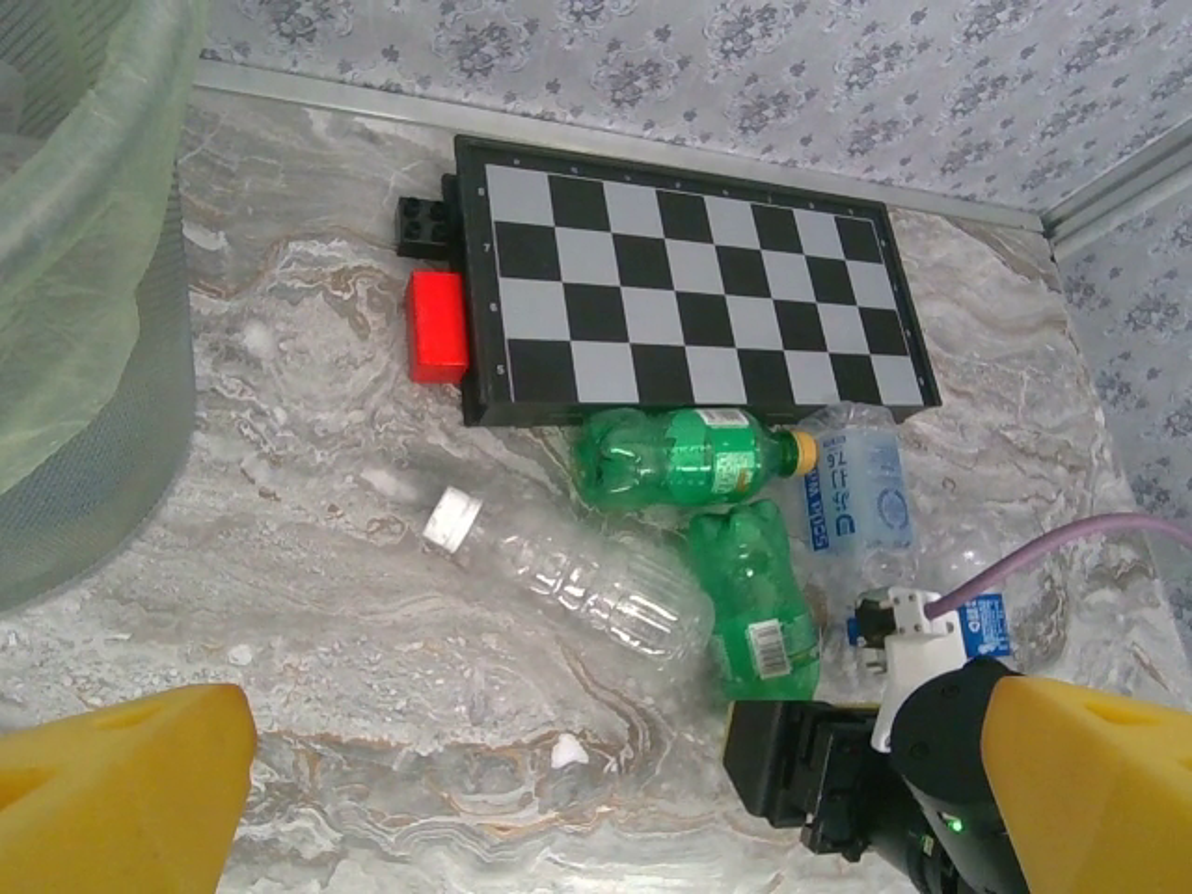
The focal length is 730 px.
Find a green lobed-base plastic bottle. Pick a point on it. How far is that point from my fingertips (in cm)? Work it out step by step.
Where the fingertips would meet: pixel (615, 723), depth ≈ 9.3 cm
Green lobed-base plastic bottle: pixel (764, 632), depth ≈ 41.4 cm
Forward = object depth - fingertip depth = 41.4 - 9.3 = 32.1 cm
Right of the fingertips ≈ 8.9 cm
Down from the fingertips ≈ 6.9 cm
Distance = √(forward² + right² + down²) = √(32.1² + 8.9² + 6.9²) = 34.0 cm
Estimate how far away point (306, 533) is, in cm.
38.8
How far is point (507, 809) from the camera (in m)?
0.385
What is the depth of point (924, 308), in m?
0.644
